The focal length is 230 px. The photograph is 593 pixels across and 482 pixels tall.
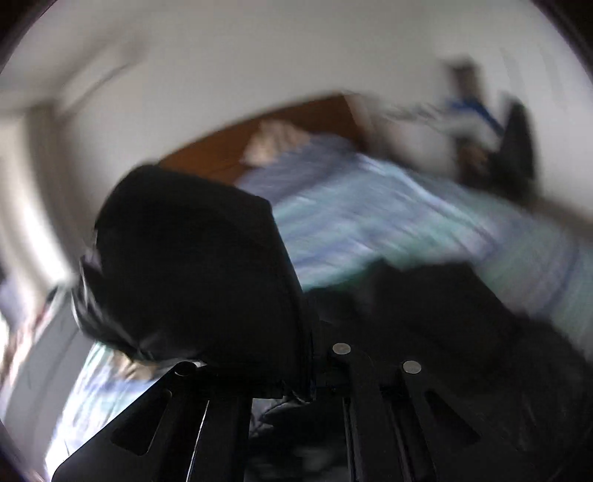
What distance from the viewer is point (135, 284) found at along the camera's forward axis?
0.079 m

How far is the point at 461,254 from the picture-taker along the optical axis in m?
0.409

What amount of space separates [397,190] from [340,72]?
1.278 metres

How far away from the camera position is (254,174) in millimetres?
1422

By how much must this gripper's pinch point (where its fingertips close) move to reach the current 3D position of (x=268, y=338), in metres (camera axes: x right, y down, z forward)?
(-0.010, 0.001, -0.048)

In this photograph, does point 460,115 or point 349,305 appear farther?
point 460,115

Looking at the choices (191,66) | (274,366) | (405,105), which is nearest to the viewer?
(274,366)

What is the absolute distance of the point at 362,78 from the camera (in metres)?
1.454

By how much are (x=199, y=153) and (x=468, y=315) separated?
169.0 centimetres

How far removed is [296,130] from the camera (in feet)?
4.701

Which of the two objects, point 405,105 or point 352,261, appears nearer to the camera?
point 352,261

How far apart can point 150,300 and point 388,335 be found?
1.091 ft

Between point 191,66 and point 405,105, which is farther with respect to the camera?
point 405,105

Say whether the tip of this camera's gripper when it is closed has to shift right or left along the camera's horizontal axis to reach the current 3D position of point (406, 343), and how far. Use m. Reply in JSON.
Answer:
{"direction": "right", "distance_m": 0.164}

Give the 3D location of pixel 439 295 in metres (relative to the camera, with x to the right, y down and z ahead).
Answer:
(0.250, 0.087, 0.333)

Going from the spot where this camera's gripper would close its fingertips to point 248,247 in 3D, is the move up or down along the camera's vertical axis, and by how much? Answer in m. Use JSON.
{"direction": "up", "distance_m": 0.034}

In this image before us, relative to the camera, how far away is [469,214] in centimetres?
49.1

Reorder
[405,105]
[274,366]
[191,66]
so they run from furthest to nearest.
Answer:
[405,105], [191,66], [274,366]

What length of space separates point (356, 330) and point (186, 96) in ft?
5.909

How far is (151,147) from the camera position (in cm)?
140.3

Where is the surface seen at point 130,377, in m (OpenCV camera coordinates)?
(-0.388, 0.312, 0.368)

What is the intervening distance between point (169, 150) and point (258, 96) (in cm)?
78.5

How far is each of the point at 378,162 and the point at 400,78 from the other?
1.179m

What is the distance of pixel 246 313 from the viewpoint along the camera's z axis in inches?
3.32

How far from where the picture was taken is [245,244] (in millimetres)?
93

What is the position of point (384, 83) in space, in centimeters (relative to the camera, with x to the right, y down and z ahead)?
(76.7, -139.3, 149.6)

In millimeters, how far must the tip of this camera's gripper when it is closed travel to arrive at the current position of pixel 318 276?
427
